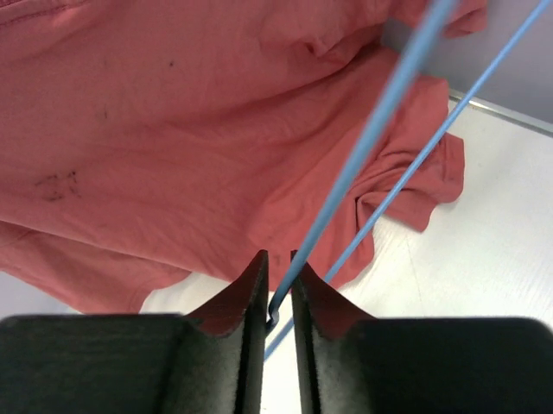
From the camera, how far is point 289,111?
39.9cm

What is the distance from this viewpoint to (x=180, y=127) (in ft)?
0.947

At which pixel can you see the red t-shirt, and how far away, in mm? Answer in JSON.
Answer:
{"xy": [156, 129], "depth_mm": 268}

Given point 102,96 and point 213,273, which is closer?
point 102,96

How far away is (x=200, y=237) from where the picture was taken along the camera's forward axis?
33.7cm

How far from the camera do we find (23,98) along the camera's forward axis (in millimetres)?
175

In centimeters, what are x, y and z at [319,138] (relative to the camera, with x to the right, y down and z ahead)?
(4.4, -9.2, 42.2)

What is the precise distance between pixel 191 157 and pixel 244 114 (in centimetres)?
7.5

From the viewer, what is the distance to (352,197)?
0.364 metres

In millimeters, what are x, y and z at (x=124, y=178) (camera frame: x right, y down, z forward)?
(-126, -26, 268)

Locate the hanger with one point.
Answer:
(362, 155)

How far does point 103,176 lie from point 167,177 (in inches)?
2.29

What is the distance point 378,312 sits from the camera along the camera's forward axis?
14.34 inches

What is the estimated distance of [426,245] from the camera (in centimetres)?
37.2

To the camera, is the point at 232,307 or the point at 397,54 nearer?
the point at 232,307

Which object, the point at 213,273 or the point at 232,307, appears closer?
the point at 232,307

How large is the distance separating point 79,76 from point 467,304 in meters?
0.381

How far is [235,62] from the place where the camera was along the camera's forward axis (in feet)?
0.892

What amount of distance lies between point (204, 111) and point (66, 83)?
122mm
